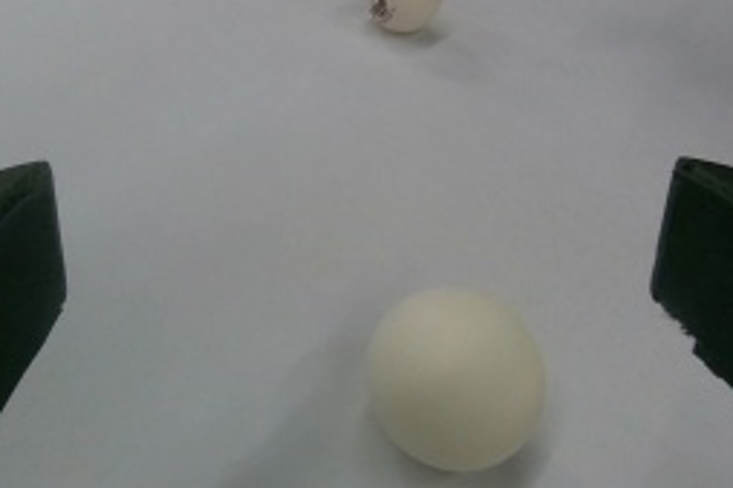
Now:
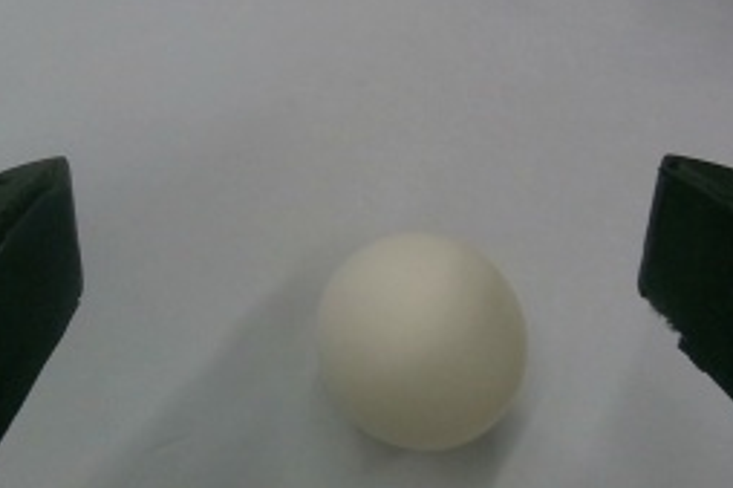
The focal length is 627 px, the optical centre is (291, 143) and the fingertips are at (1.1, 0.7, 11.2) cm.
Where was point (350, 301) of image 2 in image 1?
[389, 339]
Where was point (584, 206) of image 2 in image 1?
[598, 271]
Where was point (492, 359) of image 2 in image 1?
[516, 386]
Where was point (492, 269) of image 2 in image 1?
[514, 315]
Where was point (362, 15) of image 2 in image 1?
[391, 108]
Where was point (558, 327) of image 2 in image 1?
[577, 378]
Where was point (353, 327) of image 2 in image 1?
[398, 360]
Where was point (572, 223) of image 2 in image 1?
[588, 287]
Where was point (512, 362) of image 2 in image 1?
[533, 396]
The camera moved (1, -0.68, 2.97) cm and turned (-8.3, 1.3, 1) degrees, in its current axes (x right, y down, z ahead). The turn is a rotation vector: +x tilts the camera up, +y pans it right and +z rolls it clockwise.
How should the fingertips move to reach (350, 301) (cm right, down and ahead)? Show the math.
Match in image 1: (389, 339)
Lens distortion: small
Corrected for the turn = (389, 339) rotated by (8.3, -1.3, -1) degrees = (374, 241)
Parallax in y = 241 − 301 = -60 px
Pixels from centre = 241 − 143 = 98 px
Depth = (focal length × move down − pixels from centre × move ahead) ÷ parallax = (627 × (-0.68) − 98 × 2.97) ÷ (-60) = (-426.36 − 291.06) ÷ (-60) = -717.42 ÷ (-60) = 12.0 cm
Right of the camera = (x − centre x) × depth ÷ focal length = (350 − 291) × 12.0 ÷ 627 = 1.1 cm
Down from the camera = (y − centre y) × depth ÷ focal length = (301 − 143) × 12.0 ÷ 627 = 3.0 cm
From the fingertips = (right, down, depth) − fingertips = (1.1, 3.0, 12.0) − (1.1, 0.7, 11.2) = (0.0, 2.3, 0.8) cm
Between the fingers? no
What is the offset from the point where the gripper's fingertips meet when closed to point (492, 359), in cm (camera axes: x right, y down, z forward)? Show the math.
Match in image 1: (516, 386)
Lens distortion: small
Corrected for the turn = (516, 386) rotated by (8.3, -1.3, -1) degrees = (494, 281)
Parallax in y = 281 − 359 = -78 px
Pixels from centre = 281 − 143 = 138 px
Depth = (focal length × move down − pixels from centre × move ahead) ÷ parallax = (627 × (-0.68) − 138 × 2.97) ÷ (-78) = (-426.36 − 409.86) ÷ (-78) = -836.22 ÷ (-78) = 10.7 cm
Right of the camera = (x − centre x) × depth ÷ focal length = (492 − 291) × 10.7 ÷ 627 = 3.4 cm
Down from the camera = (y − centre y) × depth ÷ focal length = (359 − 143) × 10.7 ÷ 627 = 3.7 cm
From the fingertips = (right, down, depth) − fingertips = (3.4, 3.7, 10.7) − (1.1, 0.7, 11.2) = (2.3, 3.0, -0.5) cm
Between the fingers? no
